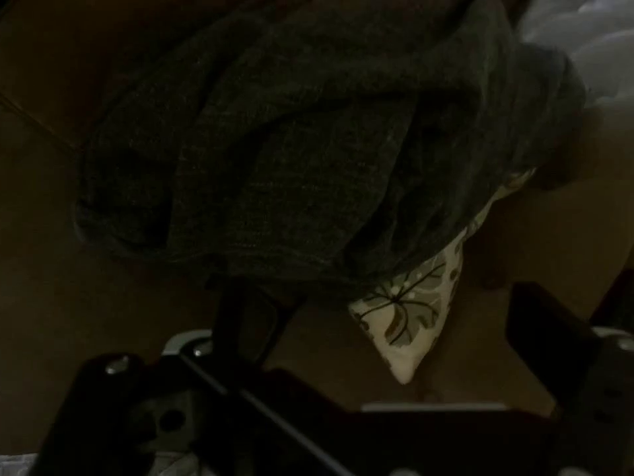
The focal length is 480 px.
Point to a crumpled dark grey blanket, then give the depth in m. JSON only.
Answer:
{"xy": [292, 164], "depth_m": 0.418}

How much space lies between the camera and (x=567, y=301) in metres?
0.53

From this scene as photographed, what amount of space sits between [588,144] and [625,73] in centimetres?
14.9

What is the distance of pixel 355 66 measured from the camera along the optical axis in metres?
0.41

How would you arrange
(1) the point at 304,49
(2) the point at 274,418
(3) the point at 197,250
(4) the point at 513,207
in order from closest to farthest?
(2) the point at 274,418, (1) the point at 304,49, (3) the point at 197,250, (4) the point at 513,207

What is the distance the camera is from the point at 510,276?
22.70 inches

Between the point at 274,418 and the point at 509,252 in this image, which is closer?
the point at 274,418

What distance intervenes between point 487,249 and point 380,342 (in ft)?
0.62

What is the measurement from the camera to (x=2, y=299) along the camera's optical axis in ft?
1.79

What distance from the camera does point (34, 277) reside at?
56.3 centimetres

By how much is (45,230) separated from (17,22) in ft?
0.87

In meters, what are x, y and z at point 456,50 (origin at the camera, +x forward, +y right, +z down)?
(0.428, 0.120, -0.162)

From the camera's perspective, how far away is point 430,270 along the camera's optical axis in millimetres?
509

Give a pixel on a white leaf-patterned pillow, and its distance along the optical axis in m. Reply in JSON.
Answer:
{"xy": [408, 318], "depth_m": 0.512}

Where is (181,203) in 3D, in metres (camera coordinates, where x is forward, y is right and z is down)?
(0.492, -0.140, -0.036)

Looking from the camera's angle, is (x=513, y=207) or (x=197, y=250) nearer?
(x=197, y=250)

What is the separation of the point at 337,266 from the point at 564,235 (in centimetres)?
29.8

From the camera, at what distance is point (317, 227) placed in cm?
40.5

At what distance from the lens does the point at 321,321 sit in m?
0.69
